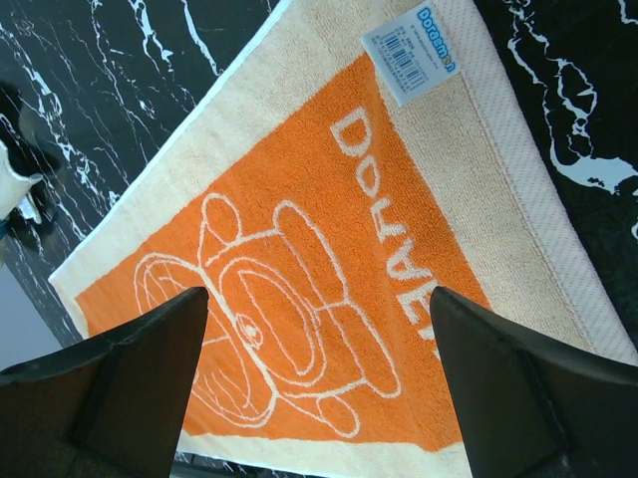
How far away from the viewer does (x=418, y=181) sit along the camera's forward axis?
0.21 metres

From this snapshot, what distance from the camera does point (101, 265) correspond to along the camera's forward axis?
1.629ft

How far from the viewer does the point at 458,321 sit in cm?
11.9

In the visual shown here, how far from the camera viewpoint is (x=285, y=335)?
0.34 meters

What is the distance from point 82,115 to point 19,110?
14.1 centimetres

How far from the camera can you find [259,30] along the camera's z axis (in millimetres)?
232

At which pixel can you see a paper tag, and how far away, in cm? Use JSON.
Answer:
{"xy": [409, 52], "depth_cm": 17.3}

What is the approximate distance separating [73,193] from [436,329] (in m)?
0.48

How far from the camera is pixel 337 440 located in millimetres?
360

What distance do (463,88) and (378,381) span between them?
0.21 meters

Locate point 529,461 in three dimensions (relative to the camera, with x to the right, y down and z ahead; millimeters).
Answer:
(43, 45, 80)

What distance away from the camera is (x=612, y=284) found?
18.4 centimetres

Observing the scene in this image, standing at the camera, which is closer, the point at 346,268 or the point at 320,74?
the point at 320,74

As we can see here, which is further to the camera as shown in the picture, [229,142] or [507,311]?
[229,142]

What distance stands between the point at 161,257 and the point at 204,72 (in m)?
0.20

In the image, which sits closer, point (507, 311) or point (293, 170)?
point (507, 311)

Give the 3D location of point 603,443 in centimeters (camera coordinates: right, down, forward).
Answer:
(4.4, 3.1, 6.0)

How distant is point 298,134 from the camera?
24.3 cm
